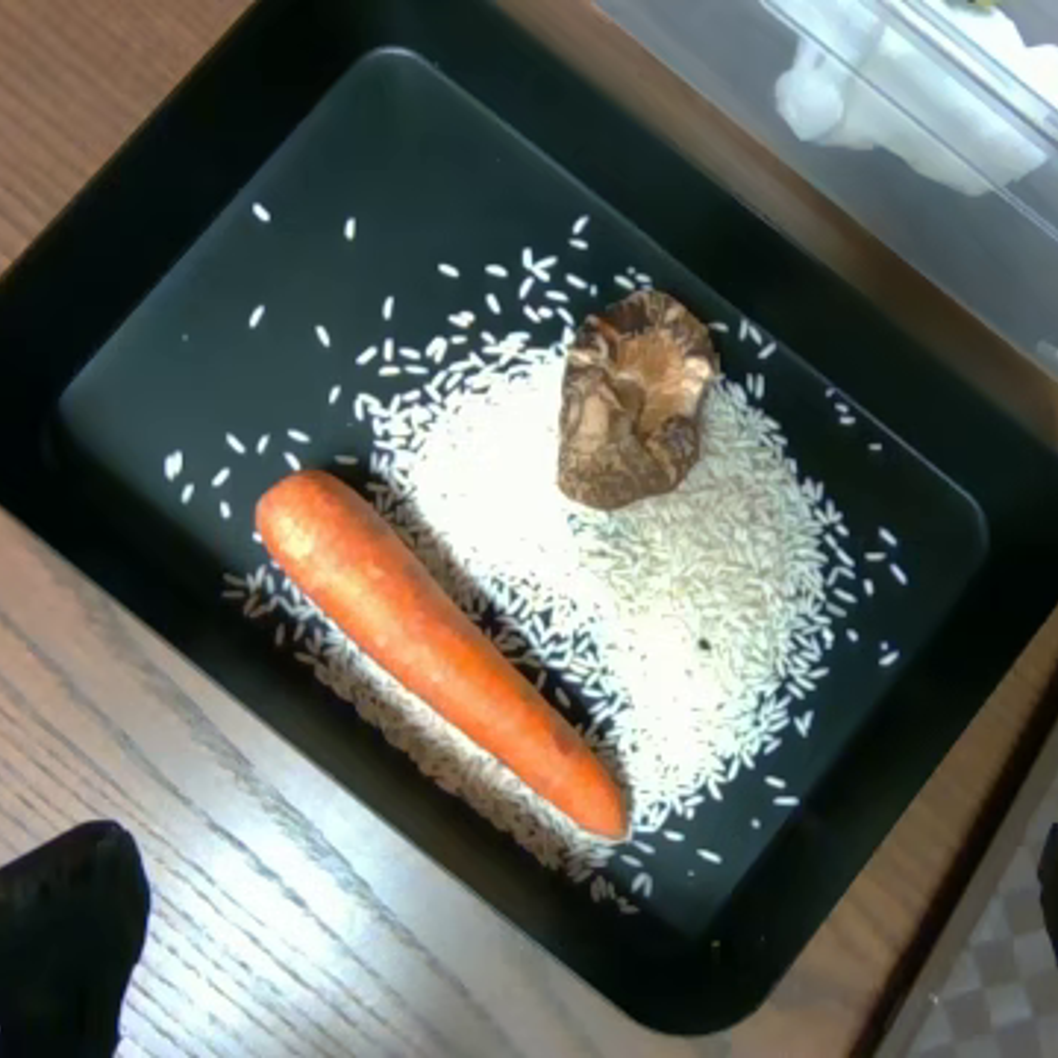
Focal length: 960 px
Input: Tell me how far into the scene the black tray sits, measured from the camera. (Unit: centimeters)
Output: 29
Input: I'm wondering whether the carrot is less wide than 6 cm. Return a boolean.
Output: true
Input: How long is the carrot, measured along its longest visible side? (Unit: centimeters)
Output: 14
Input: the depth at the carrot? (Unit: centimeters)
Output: 25
